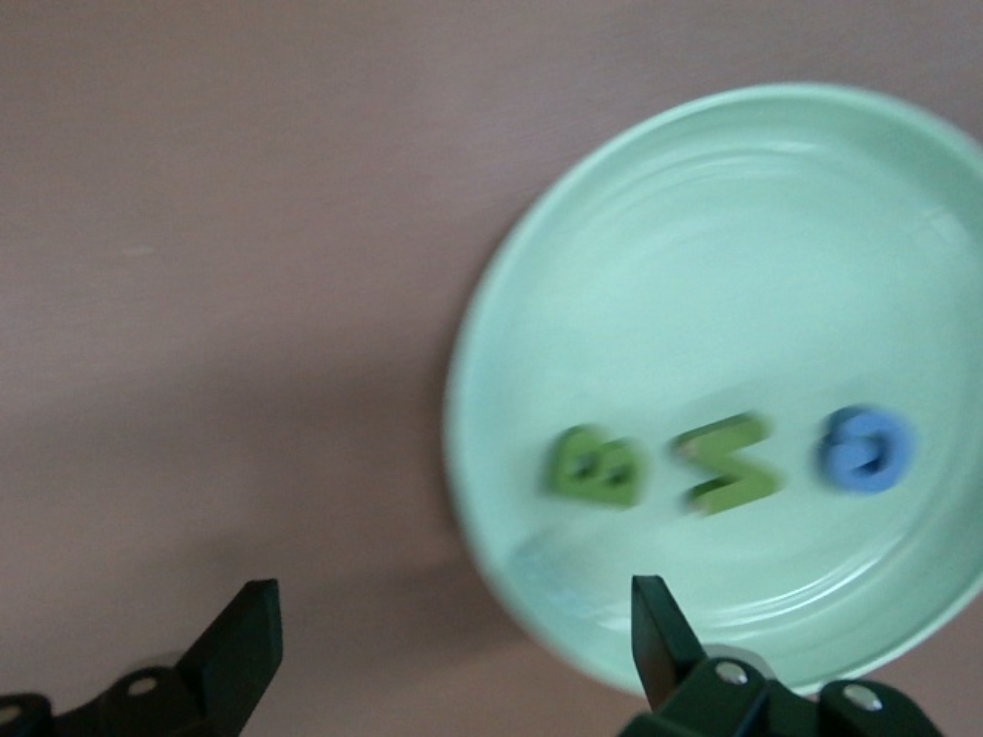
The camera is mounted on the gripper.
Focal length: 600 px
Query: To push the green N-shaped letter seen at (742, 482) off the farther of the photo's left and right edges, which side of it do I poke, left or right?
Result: right
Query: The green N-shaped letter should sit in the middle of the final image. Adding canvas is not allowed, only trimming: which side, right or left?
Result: left
